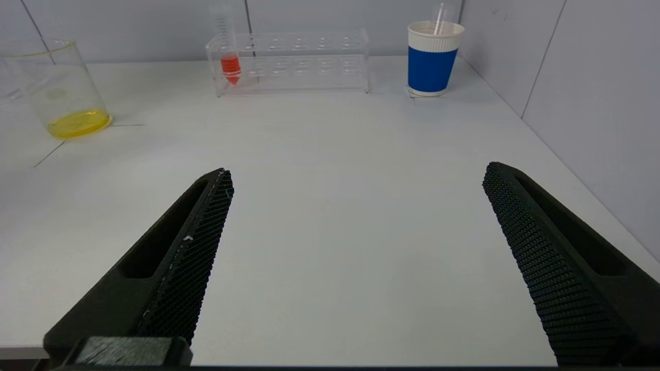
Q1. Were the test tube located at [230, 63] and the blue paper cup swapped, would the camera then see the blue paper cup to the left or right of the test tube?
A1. Left

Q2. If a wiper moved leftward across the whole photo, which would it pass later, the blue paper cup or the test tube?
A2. The test tube

